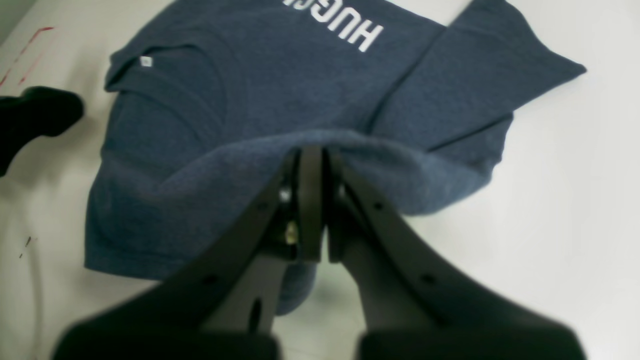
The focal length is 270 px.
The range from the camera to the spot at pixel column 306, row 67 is 27.8 cm.
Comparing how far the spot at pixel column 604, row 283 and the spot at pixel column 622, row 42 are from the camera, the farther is the spot at pixel column 622, row 42.
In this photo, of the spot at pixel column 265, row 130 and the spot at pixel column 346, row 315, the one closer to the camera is the spot at pixel column 346, row 315.
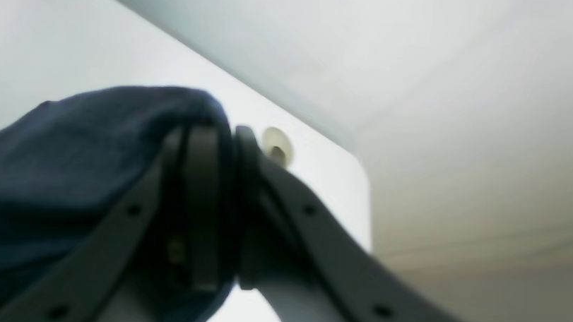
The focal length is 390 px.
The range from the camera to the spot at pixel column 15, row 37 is 37.9 cm.
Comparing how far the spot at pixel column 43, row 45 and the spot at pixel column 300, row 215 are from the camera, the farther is the spot at pixel column 43, row 45.
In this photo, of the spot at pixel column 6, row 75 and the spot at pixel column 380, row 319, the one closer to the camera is the spot at pixel column 380, row 319.
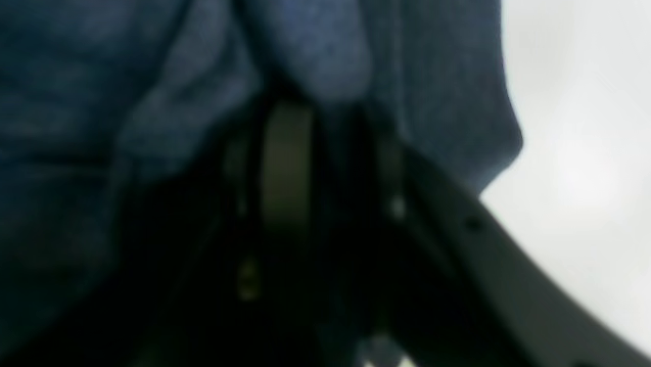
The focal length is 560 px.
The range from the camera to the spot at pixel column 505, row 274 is 7.1 cm.
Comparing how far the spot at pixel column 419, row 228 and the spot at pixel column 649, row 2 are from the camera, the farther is the spot at pixel column 649, row 2.
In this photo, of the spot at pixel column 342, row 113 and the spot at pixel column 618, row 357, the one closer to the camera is the spot at pixel column 618, row 357.
